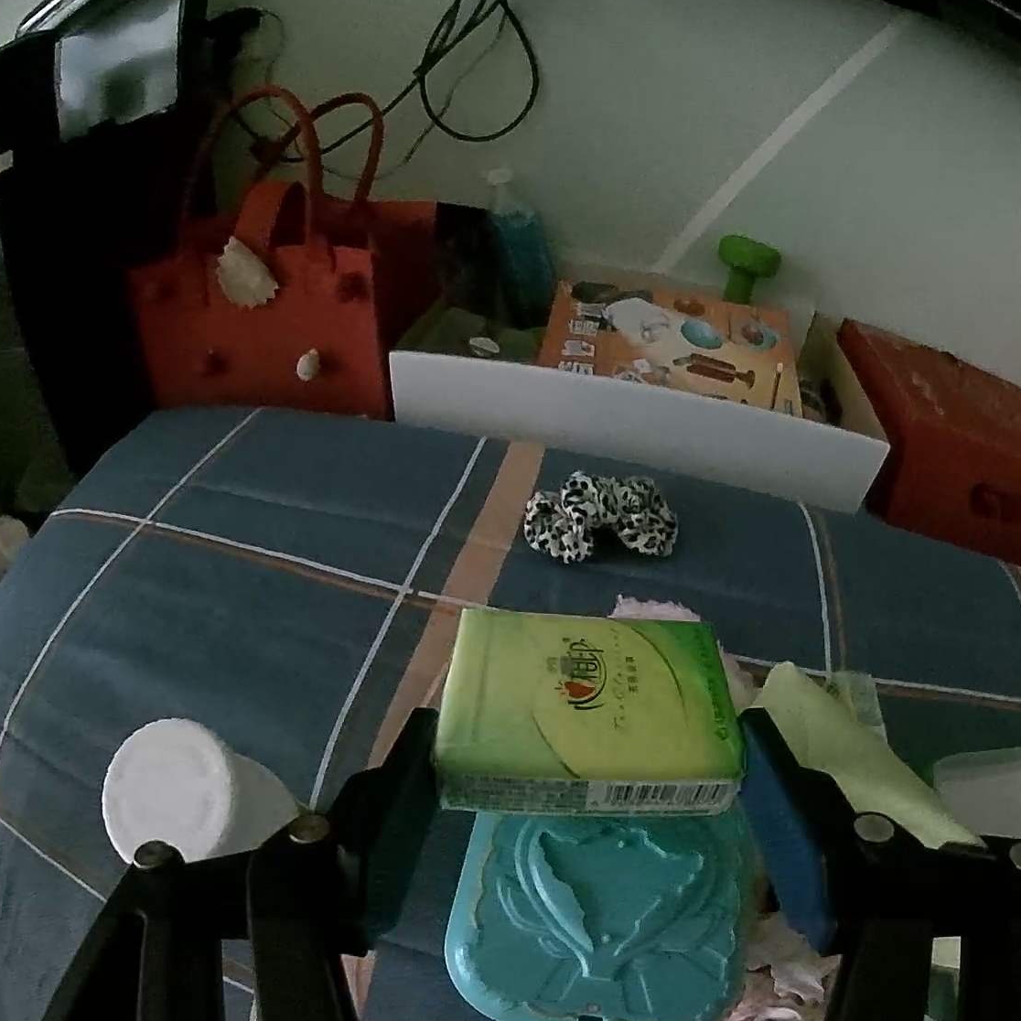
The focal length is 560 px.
Q: Given the green tissue pack at pixel (587,714), is the red bag at pixel (268,311) left or right of it in the image?
A: Left.
Q: Toward the white panel at pixel (633,422), does the teal box at pixel (597,933) need to move up or down in the image?
A: Up.
Q: relative to the red crate at pixel (981,439), is the leopard-print scrunchie at pixel (601,514) left or right in the picture?
A: Left.
